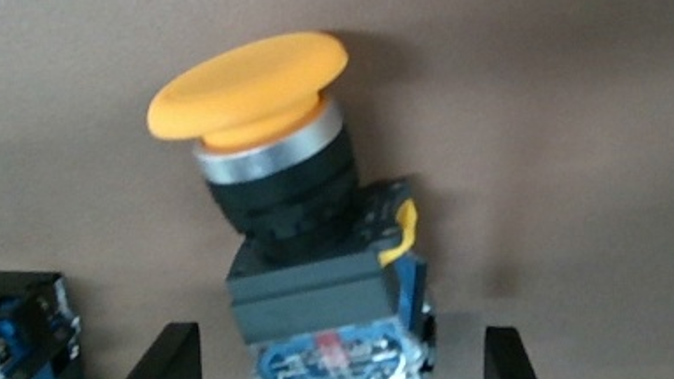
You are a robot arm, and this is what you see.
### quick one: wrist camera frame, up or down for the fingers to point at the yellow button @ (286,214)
up

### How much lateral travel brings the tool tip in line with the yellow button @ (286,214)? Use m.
left: 0.009

